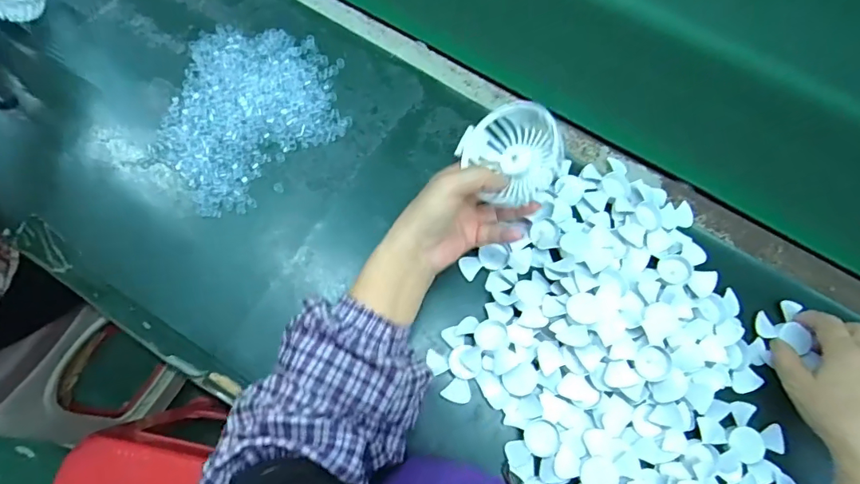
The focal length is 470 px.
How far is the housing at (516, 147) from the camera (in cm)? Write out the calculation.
Opposite edges: (461, 167), (550, 112)
Actual size ≈ 9.6 cm
Size in pixels = √((550 - 461)² + (167 - 112)²) = 105 px
Distance from the camera = focal length × actual size / size in pixels = 470 × 9.6 / 105 = 43.0 cm
